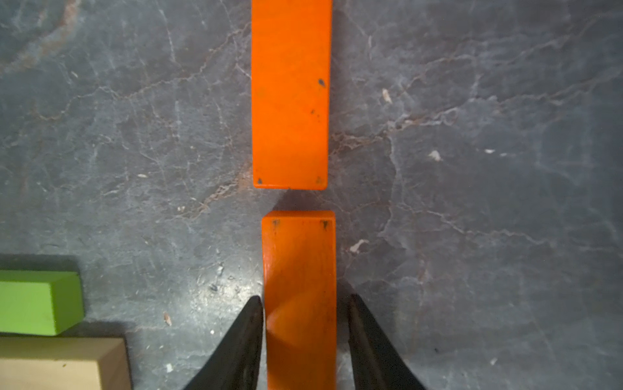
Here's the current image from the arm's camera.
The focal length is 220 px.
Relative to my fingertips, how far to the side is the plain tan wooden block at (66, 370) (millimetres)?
115 millimetres left

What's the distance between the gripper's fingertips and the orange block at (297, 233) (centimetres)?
3.7 centimetres

